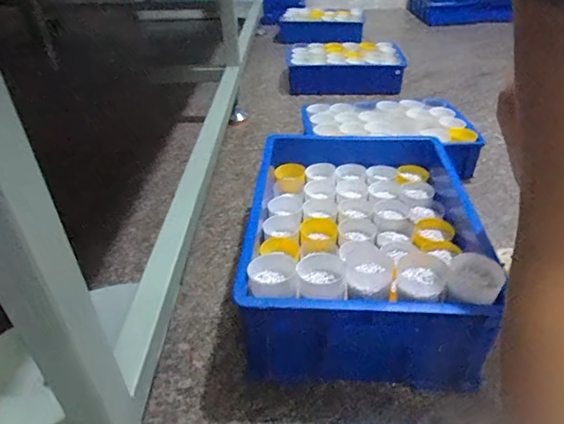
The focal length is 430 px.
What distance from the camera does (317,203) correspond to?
2.659 ft

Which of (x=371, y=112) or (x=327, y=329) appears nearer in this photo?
(x=327, y=329)

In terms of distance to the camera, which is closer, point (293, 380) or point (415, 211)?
point (293, 380)

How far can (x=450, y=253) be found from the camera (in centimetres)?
69.2

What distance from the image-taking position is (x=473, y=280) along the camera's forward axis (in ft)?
1.773

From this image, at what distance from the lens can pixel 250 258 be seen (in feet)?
1.947

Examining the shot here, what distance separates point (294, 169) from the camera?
0.890m

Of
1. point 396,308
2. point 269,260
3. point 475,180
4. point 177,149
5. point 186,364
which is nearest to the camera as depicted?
point 396,308

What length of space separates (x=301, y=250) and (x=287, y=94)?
3.139 feet

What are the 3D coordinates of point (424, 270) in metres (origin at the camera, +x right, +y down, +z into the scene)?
(0.186, 0.076, 0.563)

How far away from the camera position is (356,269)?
576 millimetres

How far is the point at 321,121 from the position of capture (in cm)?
106.1

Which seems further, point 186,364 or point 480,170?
point 480,170

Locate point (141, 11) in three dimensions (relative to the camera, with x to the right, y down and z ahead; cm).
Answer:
(-60.9, -86.7, 187.3)

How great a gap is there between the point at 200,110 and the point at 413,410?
41.61 inches

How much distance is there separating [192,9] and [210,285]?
1781 mm

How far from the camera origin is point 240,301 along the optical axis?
527 mm

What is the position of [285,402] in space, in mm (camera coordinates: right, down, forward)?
(4, 263, 597)

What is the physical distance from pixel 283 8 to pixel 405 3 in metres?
0.707

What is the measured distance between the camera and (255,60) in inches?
62.19

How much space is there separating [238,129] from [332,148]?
1.294 feet

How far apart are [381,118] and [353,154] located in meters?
0.225

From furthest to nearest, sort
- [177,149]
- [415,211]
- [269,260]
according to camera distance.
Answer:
[177,149], [415,211], [269,260]
